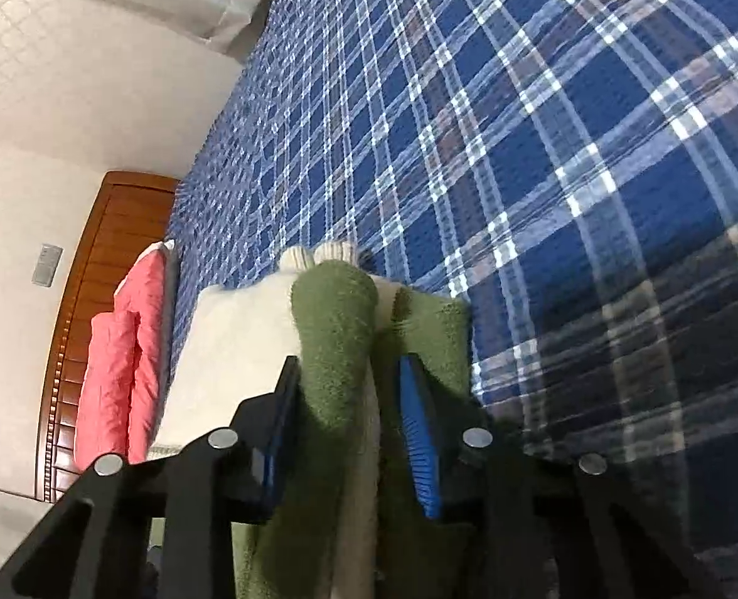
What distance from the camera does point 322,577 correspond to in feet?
0.269

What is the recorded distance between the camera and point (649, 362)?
0.227 feet

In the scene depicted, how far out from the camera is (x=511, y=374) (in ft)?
0.332

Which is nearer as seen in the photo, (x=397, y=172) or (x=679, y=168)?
(x=679, y=168)

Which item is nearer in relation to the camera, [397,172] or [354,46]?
[397,172]

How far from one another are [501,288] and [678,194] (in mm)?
58

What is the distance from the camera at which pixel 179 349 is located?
2.349ft

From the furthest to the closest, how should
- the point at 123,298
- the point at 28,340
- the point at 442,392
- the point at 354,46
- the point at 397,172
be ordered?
the point at 28,340 > the point at 123,298 > the point at 354,46 > the point at 397,172 > the point at 442,392

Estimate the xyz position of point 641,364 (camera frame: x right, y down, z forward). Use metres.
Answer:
(0.061, 0.016, 0.071)

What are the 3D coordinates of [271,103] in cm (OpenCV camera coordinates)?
(-11.2, -22.7, 39.8)

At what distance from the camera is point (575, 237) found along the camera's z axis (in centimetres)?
9.0

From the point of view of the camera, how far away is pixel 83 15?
0.668 m

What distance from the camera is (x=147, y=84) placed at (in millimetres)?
961

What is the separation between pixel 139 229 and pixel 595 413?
1.519 m

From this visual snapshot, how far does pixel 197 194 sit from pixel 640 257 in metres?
1.096

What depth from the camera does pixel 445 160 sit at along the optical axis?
0.140 metres

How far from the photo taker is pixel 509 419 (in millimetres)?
98

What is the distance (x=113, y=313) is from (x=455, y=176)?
902 mm

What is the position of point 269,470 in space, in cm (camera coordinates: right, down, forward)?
(-2.0, 3.6, 7.3)

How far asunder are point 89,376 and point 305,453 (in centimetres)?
100.7

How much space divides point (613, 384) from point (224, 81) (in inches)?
50.25

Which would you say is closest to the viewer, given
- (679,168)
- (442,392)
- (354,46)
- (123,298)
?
(679,168)
